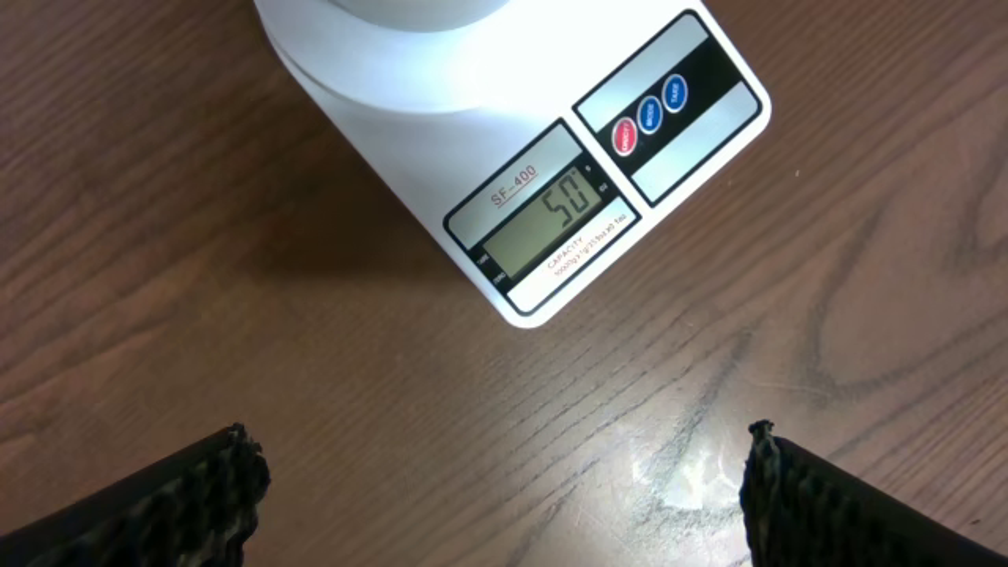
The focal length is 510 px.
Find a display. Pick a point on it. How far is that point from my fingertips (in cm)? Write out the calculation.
Where the fingertips would meet: at (502, 465), depth ≈ 9.5 cm
Display: at (555, 213), depth ≈ 21.8 cm
Forward = object depth - fingertip depth = 21.8 - 9.5 = 12.3 cm
Right of the fingertips ≈ 2.1 cm
Down from the fingertips ≈ -6.4 cm
Straight-line distance = √(forward² + right² + down²) = √(12.3² + 2.1² + (-6.4)²) = 14.0 cm
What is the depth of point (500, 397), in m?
0.235
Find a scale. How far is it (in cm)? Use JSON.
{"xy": [544, 117], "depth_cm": 21.4}
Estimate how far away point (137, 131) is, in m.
0.231
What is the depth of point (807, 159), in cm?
23.9
